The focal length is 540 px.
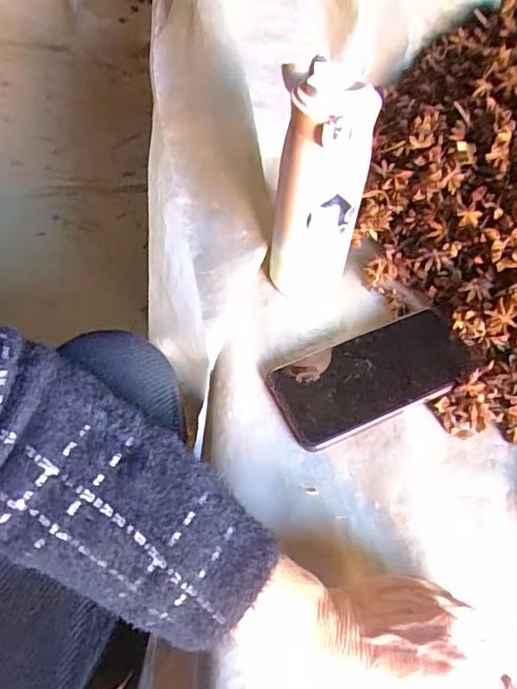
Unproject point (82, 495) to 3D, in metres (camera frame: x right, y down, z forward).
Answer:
(-0.088, 0.075, 0.271)

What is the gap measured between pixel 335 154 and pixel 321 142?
0.01 metres

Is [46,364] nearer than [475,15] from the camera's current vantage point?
Yes

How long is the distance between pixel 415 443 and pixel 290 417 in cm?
9.7

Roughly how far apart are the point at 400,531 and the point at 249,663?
0.13m

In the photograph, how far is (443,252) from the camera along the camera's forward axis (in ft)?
1.63

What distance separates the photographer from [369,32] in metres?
0.62

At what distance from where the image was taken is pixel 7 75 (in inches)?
64.66

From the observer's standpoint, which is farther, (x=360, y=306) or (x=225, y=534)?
(x=360, y=306)

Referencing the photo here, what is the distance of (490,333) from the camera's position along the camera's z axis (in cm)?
46.3

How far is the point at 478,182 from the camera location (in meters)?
0.50

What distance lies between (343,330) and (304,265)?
67mm

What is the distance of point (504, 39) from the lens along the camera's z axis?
57.3 centimetres

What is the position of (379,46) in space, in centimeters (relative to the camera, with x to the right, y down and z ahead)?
(14.2, -35.2, 63.8)

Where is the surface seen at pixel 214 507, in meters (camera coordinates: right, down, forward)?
(-0.023, 0.087, 0.289)

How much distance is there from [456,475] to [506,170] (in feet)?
0.91

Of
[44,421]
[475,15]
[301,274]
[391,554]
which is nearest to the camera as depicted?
[44,421]

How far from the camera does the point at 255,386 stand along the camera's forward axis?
436 millimetres

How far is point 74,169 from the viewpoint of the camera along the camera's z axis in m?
1.30

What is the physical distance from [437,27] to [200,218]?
399mm

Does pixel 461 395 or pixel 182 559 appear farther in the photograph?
pixel 461 395

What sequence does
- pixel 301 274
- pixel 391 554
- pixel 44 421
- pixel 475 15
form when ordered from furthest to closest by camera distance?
1. pixel 475 15
2. pixel 301 274
3. pixel 391 554
4. pixel 44 421

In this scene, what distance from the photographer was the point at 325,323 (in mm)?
485
